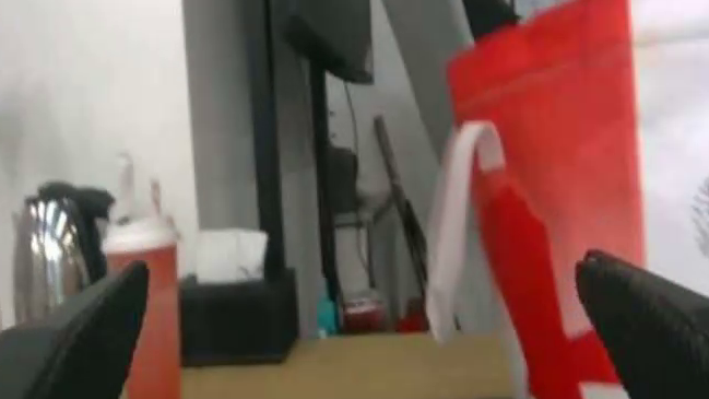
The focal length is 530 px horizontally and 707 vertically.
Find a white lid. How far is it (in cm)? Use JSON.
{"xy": [148, 234], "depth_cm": 59.0}
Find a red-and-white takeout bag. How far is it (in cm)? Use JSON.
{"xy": [653, 125], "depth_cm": 26.8}
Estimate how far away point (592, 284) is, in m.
0.117
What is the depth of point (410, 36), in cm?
196.5
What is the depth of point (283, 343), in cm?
83.4
